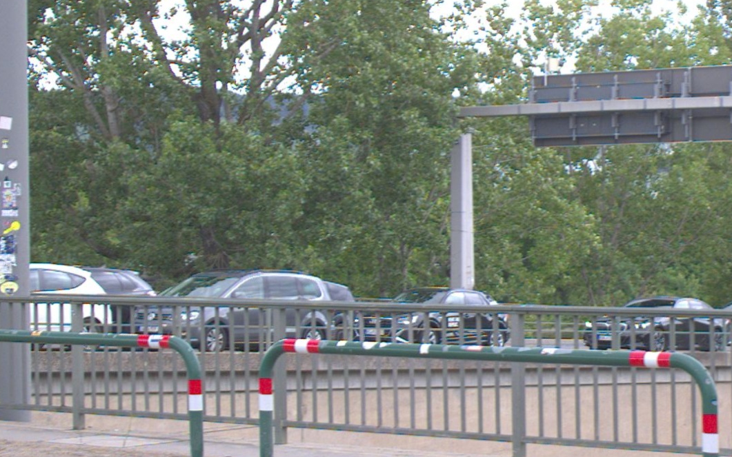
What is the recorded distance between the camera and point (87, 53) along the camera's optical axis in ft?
213

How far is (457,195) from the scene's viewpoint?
76881 millimetres

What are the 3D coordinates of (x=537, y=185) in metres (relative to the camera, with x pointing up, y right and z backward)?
(1.38, 5.49, -75.61)

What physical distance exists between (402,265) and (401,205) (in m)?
9.26

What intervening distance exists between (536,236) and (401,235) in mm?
11926

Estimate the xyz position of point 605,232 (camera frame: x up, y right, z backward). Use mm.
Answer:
(-132, 7801, -76901)

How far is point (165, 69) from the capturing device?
61736mm

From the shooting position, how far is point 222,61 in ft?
208

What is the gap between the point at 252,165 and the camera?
199 ft

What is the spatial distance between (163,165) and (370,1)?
6.94 meters

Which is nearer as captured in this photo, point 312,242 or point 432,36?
point 312,242

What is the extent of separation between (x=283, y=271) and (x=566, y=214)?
48.5ft

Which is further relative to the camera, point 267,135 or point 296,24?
point 296,24

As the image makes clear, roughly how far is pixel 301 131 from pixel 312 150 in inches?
194

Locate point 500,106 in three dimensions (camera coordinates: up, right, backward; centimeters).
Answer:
(395, 439, -7689)

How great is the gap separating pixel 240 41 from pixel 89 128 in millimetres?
4810

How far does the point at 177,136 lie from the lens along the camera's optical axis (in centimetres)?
6702

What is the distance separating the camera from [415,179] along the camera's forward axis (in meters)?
65.0

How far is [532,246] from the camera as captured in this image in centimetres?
7638

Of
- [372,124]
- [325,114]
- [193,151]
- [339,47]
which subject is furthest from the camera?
[325,114]

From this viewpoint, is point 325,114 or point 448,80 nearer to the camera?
point 448,80

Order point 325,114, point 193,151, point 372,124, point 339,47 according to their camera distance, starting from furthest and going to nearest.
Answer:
1. point 325,114
2. point 339,47
3. point 372,124
4. point 193,151

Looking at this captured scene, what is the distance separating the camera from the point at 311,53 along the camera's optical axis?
61749mm
